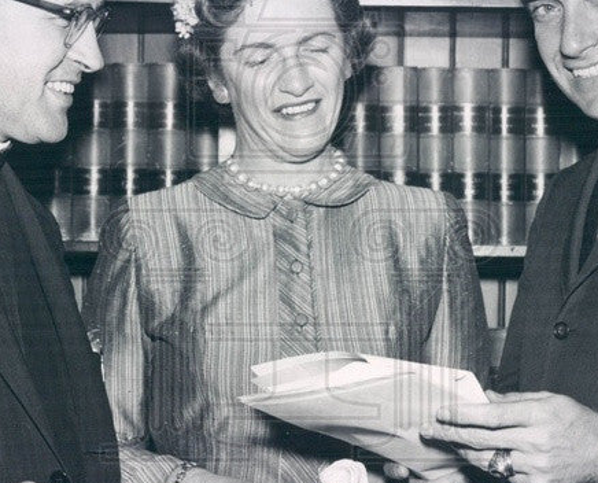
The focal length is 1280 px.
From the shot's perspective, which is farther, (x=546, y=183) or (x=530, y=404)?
(x=546, y=183)

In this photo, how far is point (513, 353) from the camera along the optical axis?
82.7 inches

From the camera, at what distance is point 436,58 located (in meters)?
2.49

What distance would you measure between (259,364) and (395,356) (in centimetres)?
22

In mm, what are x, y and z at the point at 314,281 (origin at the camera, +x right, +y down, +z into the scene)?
(26, 66, 2088)

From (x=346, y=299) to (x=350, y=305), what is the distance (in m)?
0.01

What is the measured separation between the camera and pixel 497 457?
181 centimetres

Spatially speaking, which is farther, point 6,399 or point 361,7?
point 361,7

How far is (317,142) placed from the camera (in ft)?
7.05

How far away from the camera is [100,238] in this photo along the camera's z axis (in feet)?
7.18

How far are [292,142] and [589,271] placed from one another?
531mm

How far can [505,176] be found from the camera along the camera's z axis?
2348mm

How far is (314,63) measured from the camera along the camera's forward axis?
2.13 meters

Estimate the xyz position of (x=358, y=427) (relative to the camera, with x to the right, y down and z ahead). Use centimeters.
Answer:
(8, 26, 177)

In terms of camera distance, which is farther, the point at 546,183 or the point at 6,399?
the point at 546,183

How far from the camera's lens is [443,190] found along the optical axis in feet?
7.66

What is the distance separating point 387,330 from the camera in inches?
81.9

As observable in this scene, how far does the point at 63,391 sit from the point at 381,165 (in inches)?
28.1

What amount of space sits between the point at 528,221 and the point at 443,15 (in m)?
0.42

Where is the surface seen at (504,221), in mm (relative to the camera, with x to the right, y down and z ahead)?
(375, -36, 2340)

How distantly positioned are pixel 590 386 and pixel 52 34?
1011mm
